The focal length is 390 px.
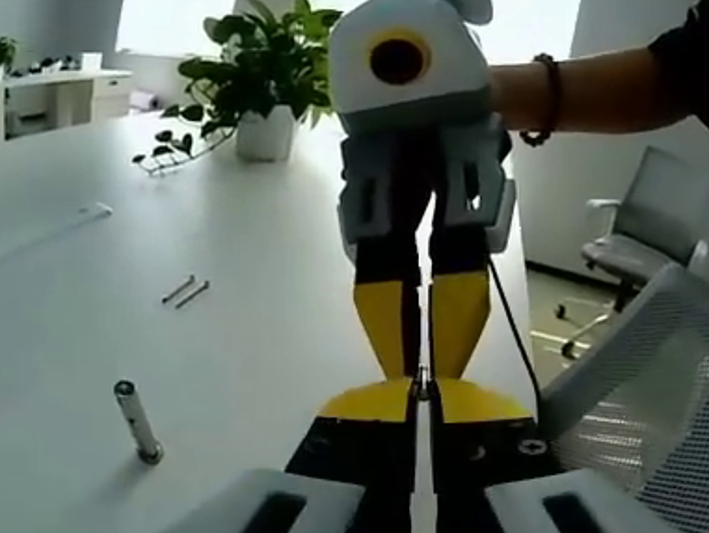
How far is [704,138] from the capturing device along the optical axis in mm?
1551

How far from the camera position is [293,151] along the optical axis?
3.052 ft

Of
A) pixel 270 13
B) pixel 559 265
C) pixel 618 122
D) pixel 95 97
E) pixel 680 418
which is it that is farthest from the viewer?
pixel 95 97

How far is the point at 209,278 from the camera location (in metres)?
0.40

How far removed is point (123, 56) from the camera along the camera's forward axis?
10.307 ft

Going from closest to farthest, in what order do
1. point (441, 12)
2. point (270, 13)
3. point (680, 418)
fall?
point (441, 12) → point (680, 418) → point (270, 13)

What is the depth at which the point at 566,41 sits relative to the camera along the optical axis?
1.80m

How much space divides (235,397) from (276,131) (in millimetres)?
642

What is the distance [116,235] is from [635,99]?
585mm

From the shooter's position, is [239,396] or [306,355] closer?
[239,396]

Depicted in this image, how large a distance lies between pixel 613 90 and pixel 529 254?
224.7 centimetres

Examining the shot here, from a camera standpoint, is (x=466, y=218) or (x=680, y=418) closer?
(x=466, y=218)

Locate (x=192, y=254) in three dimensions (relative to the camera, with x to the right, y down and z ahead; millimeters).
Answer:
(-192, -9, 440)

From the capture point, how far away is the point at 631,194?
1.64 meters

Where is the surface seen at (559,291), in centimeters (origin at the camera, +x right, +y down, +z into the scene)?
(114.6, 17.2, 202.2)

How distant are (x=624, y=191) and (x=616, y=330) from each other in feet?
7.31

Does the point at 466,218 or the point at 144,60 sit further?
the point at 144,60

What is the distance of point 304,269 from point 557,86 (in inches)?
12.95

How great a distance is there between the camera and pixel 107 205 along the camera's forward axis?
1.648 ft

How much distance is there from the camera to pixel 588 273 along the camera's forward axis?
2.17m

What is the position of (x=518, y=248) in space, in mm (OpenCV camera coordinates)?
(266, -25, 604)

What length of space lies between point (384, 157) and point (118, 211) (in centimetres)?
47.7

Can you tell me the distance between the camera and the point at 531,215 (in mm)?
2226
